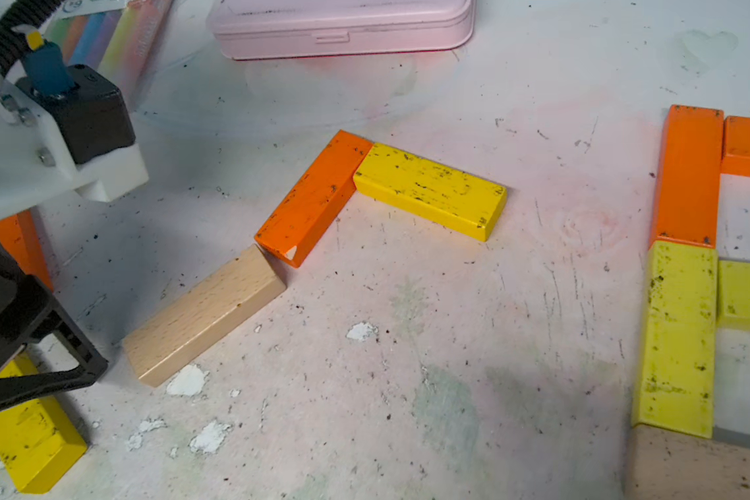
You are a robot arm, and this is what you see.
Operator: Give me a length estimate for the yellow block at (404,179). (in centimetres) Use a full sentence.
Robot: The longest visible dimension of the yellow block at (404,179) is 9.1 cm.
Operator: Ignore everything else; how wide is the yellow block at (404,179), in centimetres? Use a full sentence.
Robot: To fit around the yellow block at (404,179), the fingers should spread 3.2 cm.
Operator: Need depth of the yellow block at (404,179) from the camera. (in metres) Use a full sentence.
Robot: In camera coordinates, the yellow block at (404,179) has a depth of 0.268 m.
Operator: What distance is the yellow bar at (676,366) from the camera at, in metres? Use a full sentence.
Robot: The yellow bar at (676,366) lies at roughly 0.202 m from the camera.
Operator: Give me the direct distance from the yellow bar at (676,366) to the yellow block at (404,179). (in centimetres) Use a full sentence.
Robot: A string stretched from the yellow bar at (676,366) to the yellow block at (404,179) would measure 17.1 cm.
